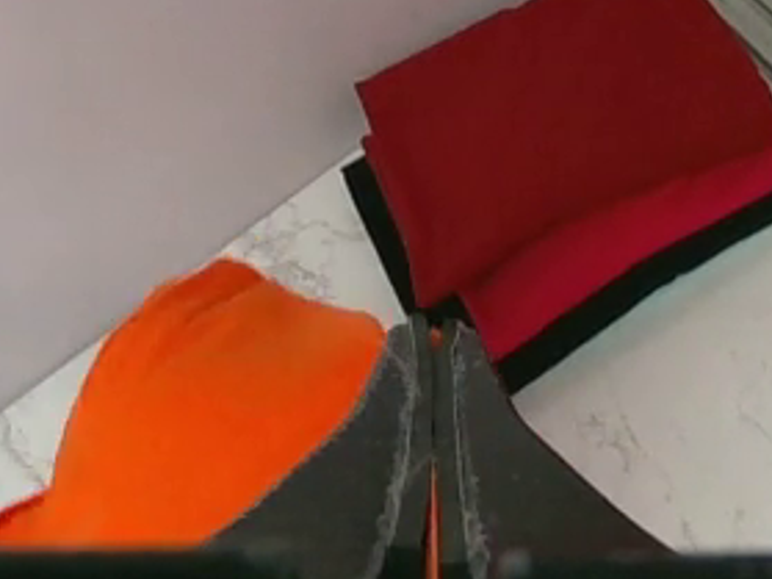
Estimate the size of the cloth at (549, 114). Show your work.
True size ≈ 25.1 cm
Endpoints: (382, 192), (728, 31)
Size in the image = √((728 - 382)² + (192 - 31)²) = 382 px
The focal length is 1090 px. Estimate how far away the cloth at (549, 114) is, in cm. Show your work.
Distance from the camera = focal length × true size / size in the image = 1090 × 25.1 / 382 = 71.6 cm
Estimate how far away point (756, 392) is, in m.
0.631
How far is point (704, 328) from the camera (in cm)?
66.4
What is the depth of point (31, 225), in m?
0.777
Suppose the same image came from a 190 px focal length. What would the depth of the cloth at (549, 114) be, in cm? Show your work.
Distance from the camera = focal length × true size / size in the image = 190 × 25.1 / 382 = 12.5 cm
